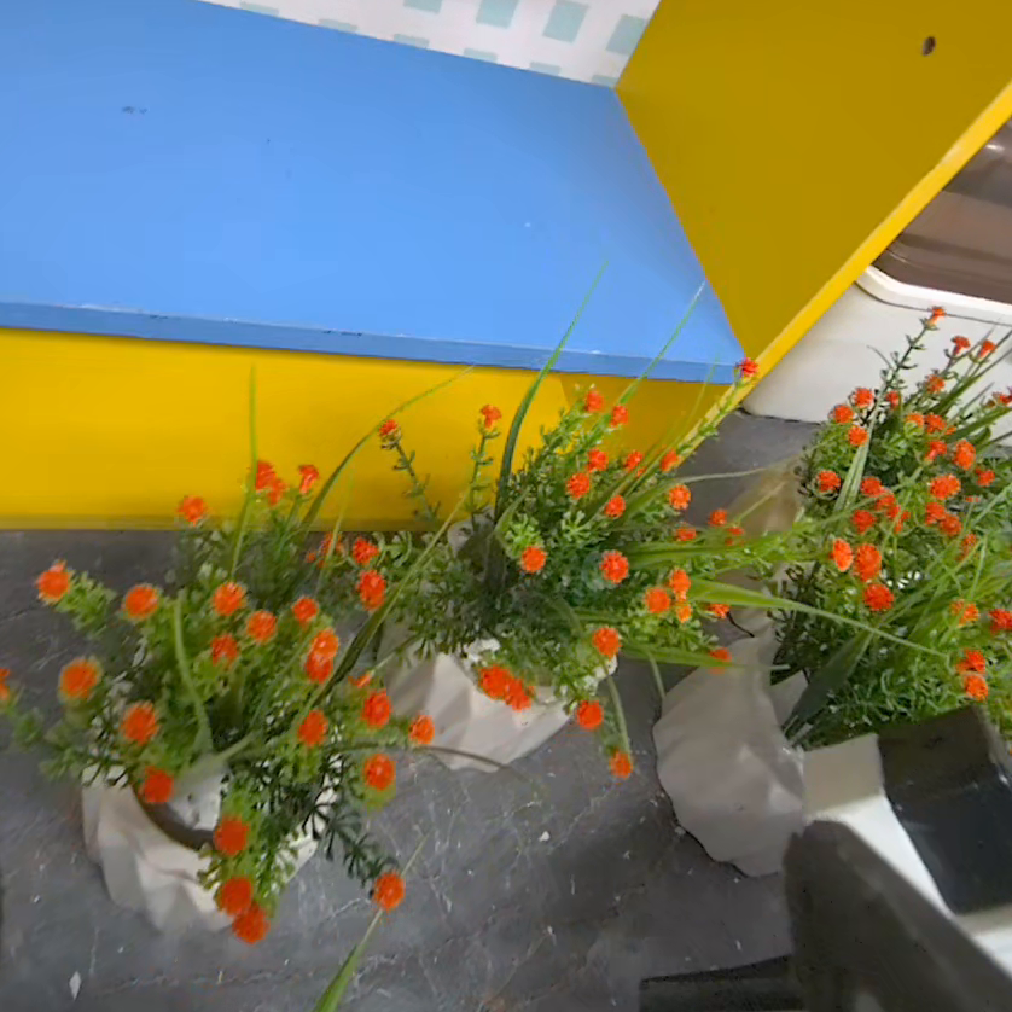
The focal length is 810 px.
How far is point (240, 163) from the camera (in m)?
0.338
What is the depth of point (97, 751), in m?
0.226
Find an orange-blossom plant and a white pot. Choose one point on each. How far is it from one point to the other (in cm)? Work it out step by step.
Orange-blossom plant: at (211, 678), depth ≈ 20.1 cm
White pot: at (727, 759), depth ≈ 35.3 cm
Offset across the image ≈ 20.7 cm
Depth offset = 35.3 - 20.1 = 15.2 cm
Distance = √(offset across the image² + depth offset²) = √(20.7² + 15.2²) = 25.7 cm
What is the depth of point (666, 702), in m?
0.415
